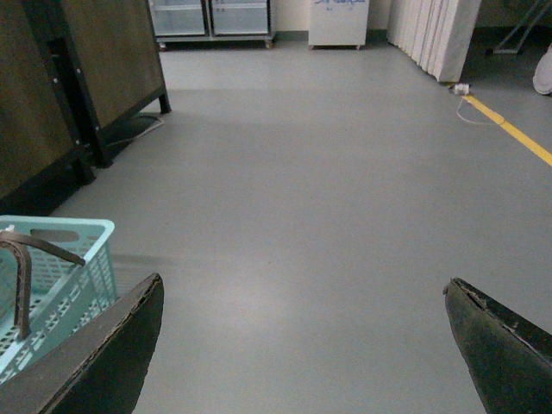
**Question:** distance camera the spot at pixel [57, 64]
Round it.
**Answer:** 111 centimetres

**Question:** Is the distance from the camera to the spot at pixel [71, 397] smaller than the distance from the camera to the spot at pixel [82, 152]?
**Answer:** Yes

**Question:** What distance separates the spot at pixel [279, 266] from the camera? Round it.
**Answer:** 88 centimetres

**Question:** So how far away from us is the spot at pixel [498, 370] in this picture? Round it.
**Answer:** 8 centimetres

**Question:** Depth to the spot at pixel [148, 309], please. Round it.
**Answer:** 9 centimetres

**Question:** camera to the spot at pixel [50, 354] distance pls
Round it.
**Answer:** 7 centimetres

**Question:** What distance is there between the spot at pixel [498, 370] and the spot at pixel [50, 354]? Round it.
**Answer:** 10 centimetres

